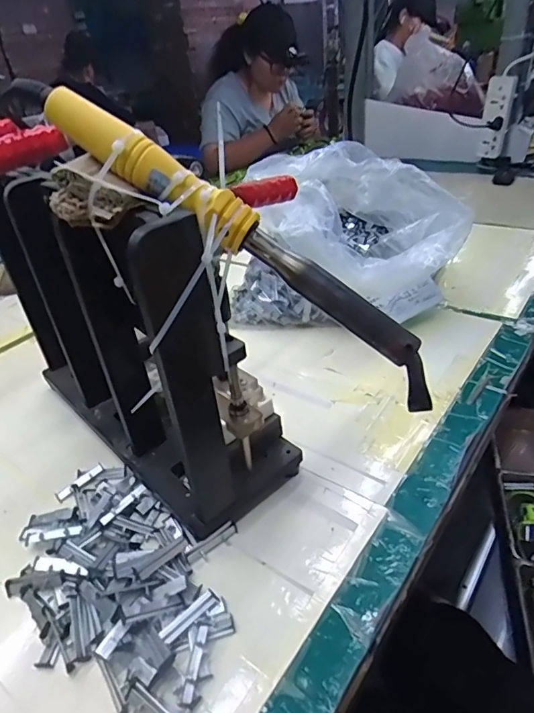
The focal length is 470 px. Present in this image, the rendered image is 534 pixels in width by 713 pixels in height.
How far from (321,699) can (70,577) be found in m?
0.183

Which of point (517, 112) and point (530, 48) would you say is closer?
point (530, 48)

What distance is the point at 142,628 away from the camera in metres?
0.294

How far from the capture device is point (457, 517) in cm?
98.9

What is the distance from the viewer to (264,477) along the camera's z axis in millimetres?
377

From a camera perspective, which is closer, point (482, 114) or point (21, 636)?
point (21, 636)

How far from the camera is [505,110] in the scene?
3.285 ft

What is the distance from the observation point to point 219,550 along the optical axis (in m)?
0.346

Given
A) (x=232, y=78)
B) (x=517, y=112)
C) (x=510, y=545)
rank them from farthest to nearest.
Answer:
(x=232, y=78)
(x=517, y=112)
(x=510, y=545)

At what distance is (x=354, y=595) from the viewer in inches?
12.20

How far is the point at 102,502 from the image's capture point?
1.247ft

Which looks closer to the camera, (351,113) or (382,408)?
(382,408)

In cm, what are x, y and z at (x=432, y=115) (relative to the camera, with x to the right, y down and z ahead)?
(38.8, -56.6, 111.0)

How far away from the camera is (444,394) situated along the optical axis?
46.2 centimetres

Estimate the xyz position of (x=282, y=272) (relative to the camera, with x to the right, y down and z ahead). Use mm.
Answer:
(8, -47, 264)

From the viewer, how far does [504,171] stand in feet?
3.327

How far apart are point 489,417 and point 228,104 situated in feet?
5.208

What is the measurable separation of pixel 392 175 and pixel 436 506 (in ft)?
1.302

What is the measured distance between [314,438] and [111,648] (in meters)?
0.224

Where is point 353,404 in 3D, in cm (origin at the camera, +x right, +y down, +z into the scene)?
(8.6, 4.7, 46.6)

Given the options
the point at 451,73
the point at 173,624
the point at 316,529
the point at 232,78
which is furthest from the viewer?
the point at 232,78

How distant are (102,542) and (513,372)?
41.2 centimetres

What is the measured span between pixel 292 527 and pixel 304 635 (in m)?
0.078
